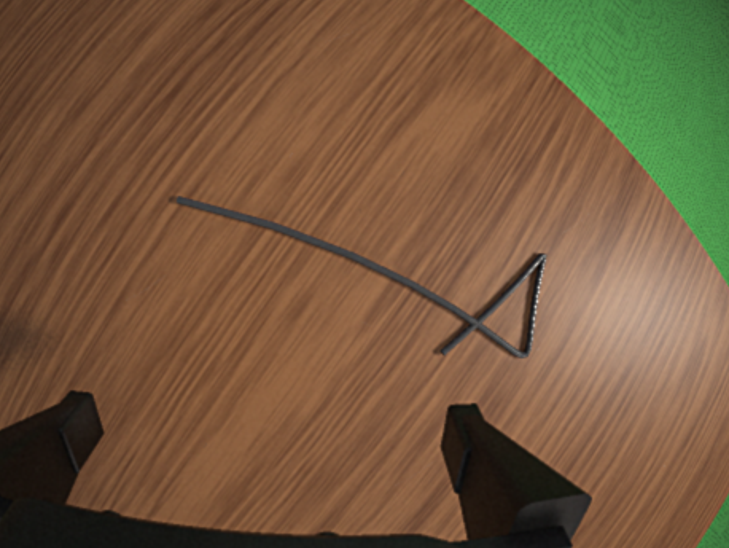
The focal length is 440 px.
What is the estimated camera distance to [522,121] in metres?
0.245

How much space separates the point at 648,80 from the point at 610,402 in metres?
1.460

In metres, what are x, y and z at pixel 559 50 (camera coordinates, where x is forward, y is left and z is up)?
(1.126, -0.601, 0.667)

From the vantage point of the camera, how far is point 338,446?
0.725 ft

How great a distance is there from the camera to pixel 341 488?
0.221 meters

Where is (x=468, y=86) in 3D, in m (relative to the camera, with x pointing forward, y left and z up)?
(0.239, -0.063, 0.109)

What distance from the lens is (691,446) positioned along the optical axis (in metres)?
0.279

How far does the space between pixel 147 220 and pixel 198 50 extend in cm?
9.9

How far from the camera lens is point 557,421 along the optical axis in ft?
0.815

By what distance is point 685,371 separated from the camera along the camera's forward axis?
0.275 m

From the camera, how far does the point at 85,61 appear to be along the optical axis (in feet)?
0.638

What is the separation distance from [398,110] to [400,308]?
107 mm

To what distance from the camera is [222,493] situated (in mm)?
208

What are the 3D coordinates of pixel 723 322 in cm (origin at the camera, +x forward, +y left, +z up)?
(28.6, -30.5, -3.8)

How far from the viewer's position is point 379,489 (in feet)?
0.739
